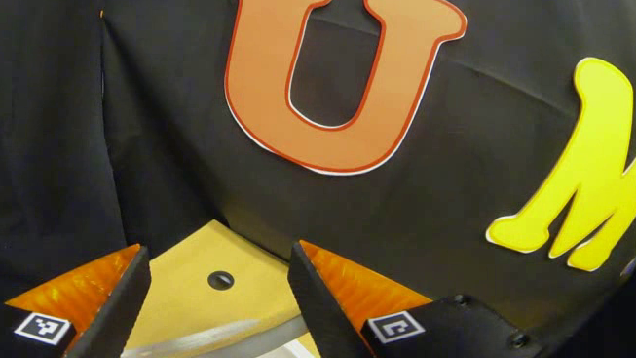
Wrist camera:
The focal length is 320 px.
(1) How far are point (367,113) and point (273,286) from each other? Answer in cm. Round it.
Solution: Around 43 cm.
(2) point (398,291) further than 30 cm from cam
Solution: No.
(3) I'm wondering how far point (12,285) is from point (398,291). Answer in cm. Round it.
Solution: Around 106 cm.
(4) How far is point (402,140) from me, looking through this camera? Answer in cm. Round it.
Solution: Around 37 cm.
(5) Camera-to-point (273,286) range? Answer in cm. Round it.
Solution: Around 60 cm.
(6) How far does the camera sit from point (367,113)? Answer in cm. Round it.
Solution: Around 37 cm.
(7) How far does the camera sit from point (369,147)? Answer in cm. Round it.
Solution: Around 39 cm.
